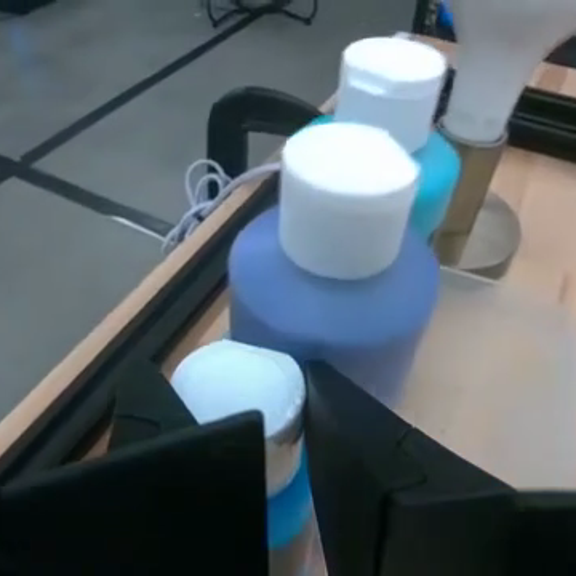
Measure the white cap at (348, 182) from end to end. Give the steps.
Physical span ~ 3.2 cm
Opposite edges: (342, 279), (353, 124)
Apparent span = sqrt((353 - 342)**2 + (279 - 124)**2) = 155 px
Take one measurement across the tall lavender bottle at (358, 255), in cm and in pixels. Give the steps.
Physical span ~ 4.5 cm
Opposite edges: (261, 214), (435, 289)
Apparent span = sqrt((435 - 261)**2 + (289 - 214)**2) = 189 px
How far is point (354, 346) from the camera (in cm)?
10.7
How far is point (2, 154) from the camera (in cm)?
188.4
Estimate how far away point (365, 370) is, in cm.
11.3
